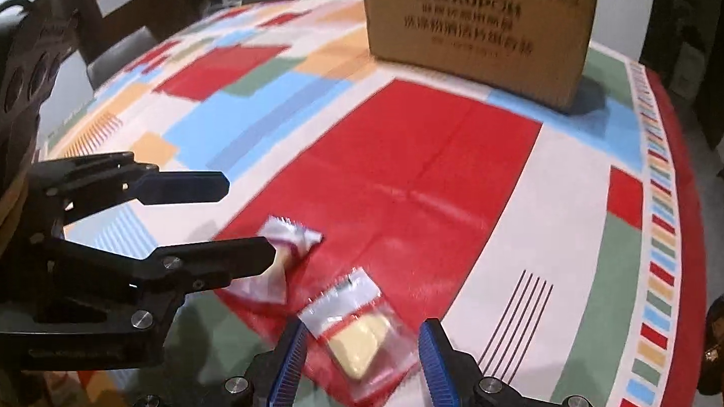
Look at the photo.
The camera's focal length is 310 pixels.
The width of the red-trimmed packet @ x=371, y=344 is four centimetres.
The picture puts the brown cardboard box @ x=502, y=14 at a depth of twenty centimetres.
